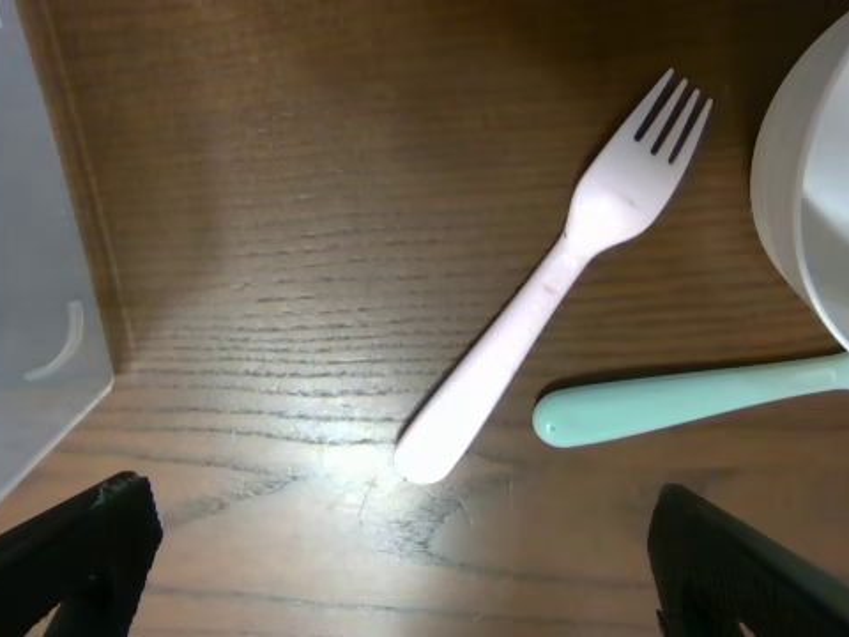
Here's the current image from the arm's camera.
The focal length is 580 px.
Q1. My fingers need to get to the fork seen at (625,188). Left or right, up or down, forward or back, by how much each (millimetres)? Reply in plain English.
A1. Looks like 68 mm to the right, 35 mm up and 100 mm forward.

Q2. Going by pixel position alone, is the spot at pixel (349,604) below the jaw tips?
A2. Yes.

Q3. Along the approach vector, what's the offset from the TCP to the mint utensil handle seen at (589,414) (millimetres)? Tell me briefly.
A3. 98 mm.

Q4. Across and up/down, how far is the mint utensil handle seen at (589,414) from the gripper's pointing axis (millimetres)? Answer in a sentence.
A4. To line the gripper up with the mint utensil handle seen at (589,414) in its own frame, it should move 68 mm to the right and 44 mm down.

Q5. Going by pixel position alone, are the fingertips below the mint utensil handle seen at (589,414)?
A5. Yes.

